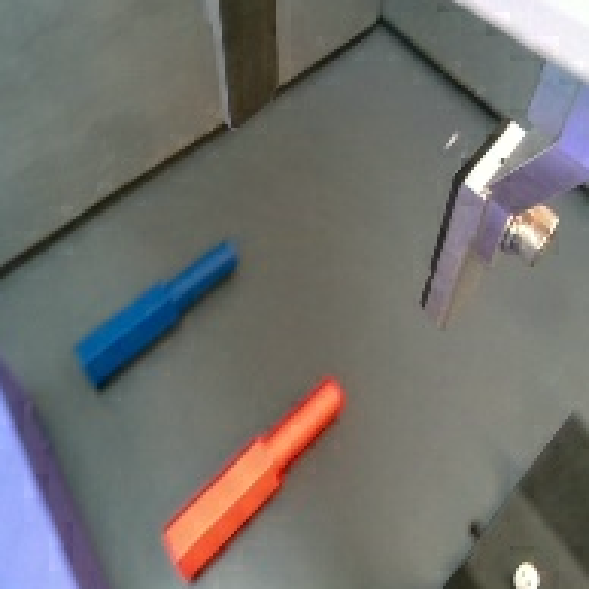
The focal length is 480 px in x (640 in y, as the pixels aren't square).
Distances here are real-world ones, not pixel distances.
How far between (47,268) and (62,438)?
0.095 metres

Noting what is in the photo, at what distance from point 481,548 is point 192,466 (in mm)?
148

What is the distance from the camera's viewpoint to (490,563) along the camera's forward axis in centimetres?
22.3

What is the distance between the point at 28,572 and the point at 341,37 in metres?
0.361

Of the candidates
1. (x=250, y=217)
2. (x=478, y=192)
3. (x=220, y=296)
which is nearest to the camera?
(x=478, y=192)

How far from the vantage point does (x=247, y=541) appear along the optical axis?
23.7cm

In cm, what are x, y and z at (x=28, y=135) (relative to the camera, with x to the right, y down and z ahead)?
(-17.0, -7.7, 30.5)

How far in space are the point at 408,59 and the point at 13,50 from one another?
30.0 centimetres

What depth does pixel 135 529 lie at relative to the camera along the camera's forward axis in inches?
9.45

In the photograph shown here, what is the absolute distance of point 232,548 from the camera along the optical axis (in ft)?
0.773

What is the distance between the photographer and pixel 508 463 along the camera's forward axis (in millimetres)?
252

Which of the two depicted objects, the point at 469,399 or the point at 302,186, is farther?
the point at 302,186

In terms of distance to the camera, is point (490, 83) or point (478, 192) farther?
point (490, 83)

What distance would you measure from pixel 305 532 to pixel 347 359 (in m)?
0.078

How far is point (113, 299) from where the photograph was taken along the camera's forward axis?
30.2 cm

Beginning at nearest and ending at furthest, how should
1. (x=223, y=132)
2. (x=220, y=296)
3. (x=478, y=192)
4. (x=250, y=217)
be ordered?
(x=478, y=192) → (x=220, y=296) → (x=250, y=217) → (x=223, y=132)

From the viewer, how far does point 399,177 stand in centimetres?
34.6

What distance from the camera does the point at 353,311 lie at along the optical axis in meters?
0.296

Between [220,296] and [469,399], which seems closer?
[469,399]

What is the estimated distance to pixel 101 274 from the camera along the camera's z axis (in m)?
0.311

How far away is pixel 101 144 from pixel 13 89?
56 millimetres

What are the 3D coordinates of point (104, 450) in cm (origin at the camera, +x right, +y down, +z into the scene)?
(-10.2, 6.3, 25.8)

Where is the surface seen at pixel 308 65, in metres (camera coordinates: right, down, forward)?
(0.012, -0.144, 0.394)
